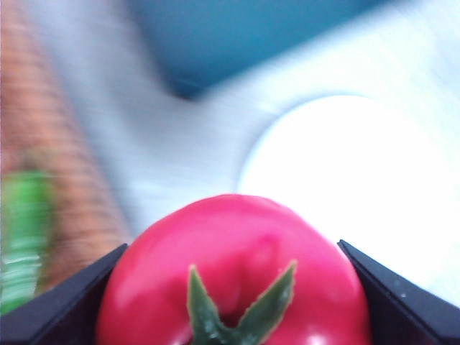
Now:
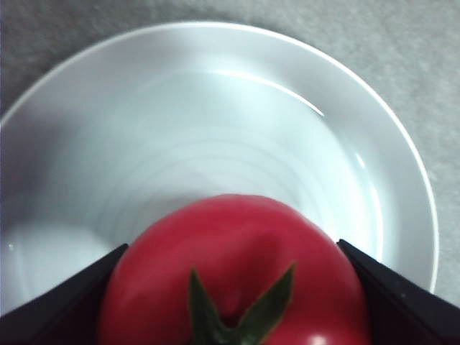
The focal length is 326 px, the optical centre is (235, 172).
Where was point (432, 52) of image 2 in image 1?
out of view
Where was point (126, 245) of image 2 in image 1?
on the gripper
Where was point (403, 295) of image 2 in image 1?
on the gripper
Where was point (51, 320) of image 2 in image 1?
on the gripper
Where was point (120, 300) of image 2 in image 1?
on the gripper
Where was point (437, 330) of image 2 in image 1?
on the gripper
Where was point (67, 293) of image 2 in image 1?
on the gripper
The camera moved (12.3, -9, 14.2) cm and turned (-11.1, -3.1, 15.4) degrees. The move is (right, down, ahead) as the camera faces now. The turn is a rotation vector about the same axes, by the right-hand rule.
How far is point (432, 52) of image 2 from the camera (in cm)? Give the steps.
Same point in image 1: out of view, so can't triangulate
Depth ≈ 14.4 cm
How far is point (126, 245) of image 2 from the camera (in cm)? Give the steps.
Same point in image 1: it moves with the camera, so can't triangulate
Depth ≈ 12.3 cm
